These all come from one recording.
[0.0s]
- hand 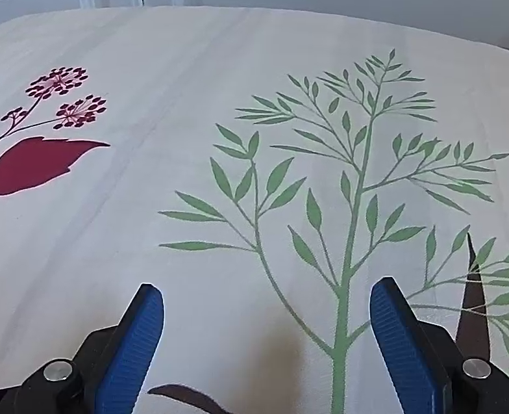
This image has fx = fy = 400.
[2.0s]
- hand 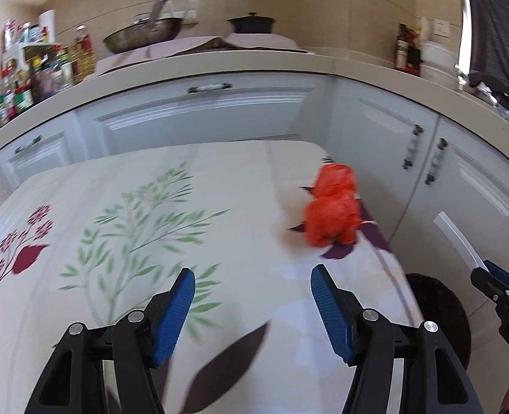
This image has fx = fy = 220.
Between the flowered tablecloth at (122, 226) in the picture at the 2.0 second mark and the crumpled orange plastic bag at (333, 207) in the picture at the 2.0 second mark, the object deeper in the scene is the flowered tablecloth.
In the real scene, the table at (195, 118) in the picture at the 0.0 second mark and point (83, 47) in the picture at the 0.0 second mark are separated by 19.2 cm, point to point.
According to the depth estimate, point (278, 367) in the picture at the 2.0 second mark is 12.3 cm from the camera.
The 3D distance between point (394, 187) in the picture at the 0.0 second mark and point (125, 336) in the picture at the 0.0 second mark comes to 15.4 cm.
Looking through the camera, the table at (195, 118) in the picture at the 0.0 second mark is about 24.3 cm away.
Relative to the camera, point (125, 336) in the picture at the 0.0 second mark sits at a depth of 9.3 cm.
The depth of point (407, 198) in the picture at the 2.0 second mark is 49.3 cm.
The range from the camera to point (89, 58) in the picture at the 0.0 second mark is 32.1 cm.
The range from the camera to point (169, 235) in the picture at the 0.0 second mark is 17.8 cm.
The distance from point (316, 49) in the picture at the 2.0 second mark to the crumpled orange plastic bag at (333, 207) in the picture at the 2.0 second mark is 96.6 cm.
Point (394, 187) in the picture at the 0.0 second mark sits 19.7 cm from the camera.
